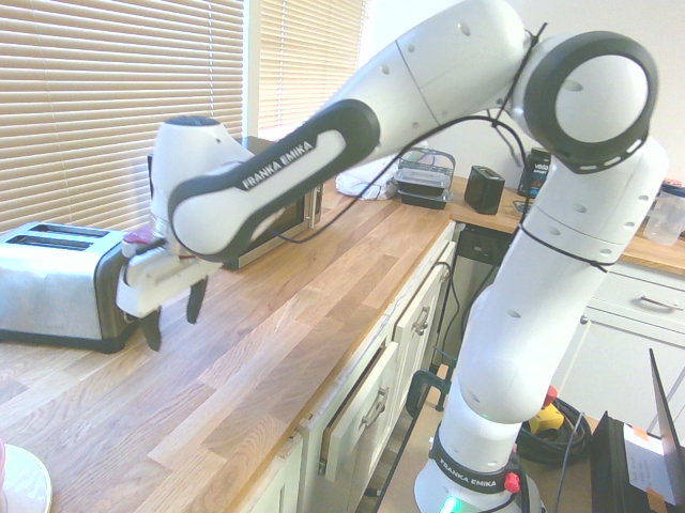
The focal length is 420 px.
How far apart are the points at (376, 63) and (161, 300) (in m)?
0.415
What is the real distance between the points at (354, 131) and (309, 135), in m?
0.044
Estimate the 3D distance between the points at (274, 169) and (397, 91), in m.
0.146
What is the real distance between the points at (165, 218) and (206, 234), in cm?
13.9
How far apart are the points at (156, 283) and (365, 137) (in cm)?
34.3
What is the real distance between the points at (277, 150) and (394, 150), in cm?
12.5
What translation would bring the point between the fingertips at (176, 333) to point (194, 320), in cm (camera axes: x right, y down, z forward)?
1.9, -1.8, 3.0
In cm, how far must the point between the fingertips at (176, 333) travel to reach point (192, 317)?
4.1
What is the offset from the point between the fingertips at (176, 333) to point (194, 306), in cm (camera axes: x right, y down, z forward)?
2.3, -4.3, 1.8
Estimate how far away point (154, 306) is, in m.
0.576
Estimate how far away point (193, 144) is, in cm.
51.3
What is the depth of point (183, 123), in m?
0.518
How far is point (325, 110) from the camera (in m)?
0.424
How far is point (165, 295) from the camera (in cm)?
59.1
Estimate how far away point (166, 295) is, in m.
0.593
